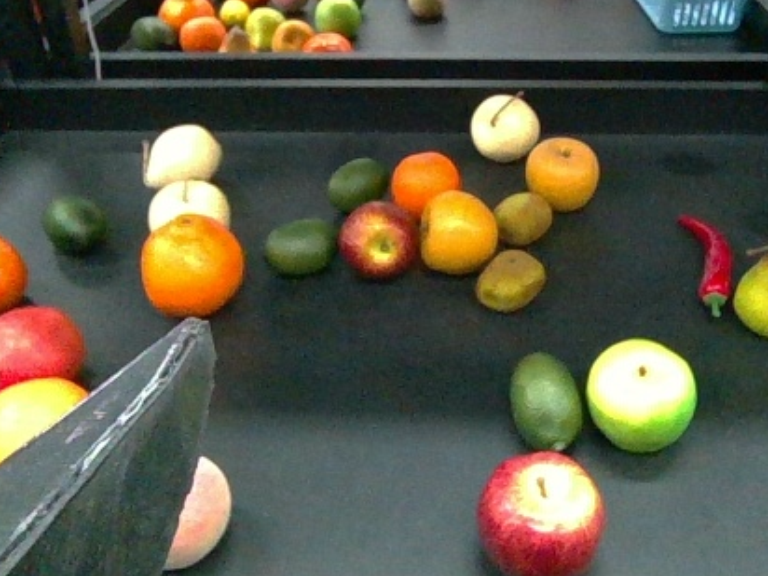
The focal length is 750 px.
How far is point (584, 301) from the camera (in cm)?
74.1
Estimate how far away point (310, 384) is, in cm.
65.0
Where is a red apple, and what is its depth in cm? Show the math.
Location: (543, 515)
Endpoints: (478, 521), (604, 521)
Size in pixels = 604 - 478 = 126 px
True size: about 8.2 cm
Depth = focal length * true size / size in pixels = 750 * 8.2 / 126 = 48.8 cm
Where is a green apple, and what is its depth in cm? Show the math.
Location: (642, 396)
Endpoints: (600, 354), (681, 435)
Size in pixels = sqrt((681 - 600)^2 + (435 - 354)^2) = 115 px
True size: about 8.6 cm
Depth = focal length * true size / size in pixels = 750 * 8.6 / 115 = 56.1 cm
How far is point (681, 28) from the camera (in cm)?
144.1
